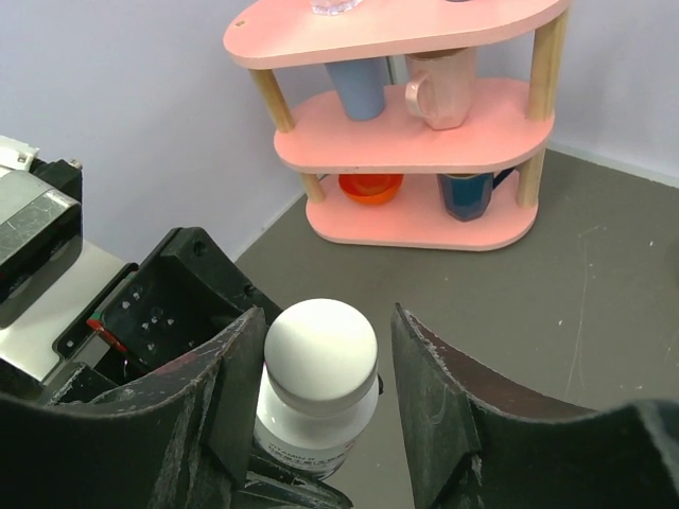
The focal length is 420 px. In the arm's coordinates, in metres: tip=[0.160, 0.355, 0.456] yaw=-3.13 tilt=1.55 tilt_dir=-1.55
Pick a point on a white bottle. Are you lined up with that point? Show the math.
White bottle: pixel (319, 389)
Where the gripper would land if it went straight down: (329, 314)
Gap right in the image ~ -0.002 m
Gap up in the image ~ -0.028 m
Image right, in the arm's axes = (cos(yaw), sin(yaw)) = (cos(-3.13), sin(-3.13)) = (-1.000, -0.012)
Image up, in the arm's axes = (-sin(yaw), cos(yaw)) = (0.012, -1.000)
Move = gap right * image right + gap up * image up = -0.002 * (-1.000, -0.012) + (-0.028) * (0.012, -1.000) = (0.002, 0.028) m
Target = tip + move = (0.160, 0.355) + (0.002, 0.028) = (0.162, 0.383) m
Length of the move = sqrt(0.002**2 + 0.028**2) = 0.028 m
Lined up (within 0.02 m)? 0.028 >= 0.02, so no
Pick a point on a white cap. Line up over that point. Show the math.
White cap: pixel (321, 344)
Where the gripper would land if it went straight down: (329, 314)
Gap right in the image ~ -0.002 m
Gap up in the image ~ -0.013 m
Image right, in the arm's axes = (cos(yaw), sin(yaw)) = (cos(-3.13), sin(-3.13)) = (-1.000, -0.012)
Image up, in the arm's axes = (-sin(yaw), cos(yaw)) = (0.012, -1.000)
Move = gap right * image right + gap up * image up = -0.002 * (-1.000, -0.012) + (-0.013) * (0.012, -1.000) = (0.002, 0.013) m
Target = tip + move = (0.160, 0.355) + (0.002, 0.013) = (0.162, 0.368) m
Length of the move = sqrt(0.002**2 + 0.013**2) = 0.013 m
Lined up before the move (within 0.02 m)? 0.013 < 0.02, so yes
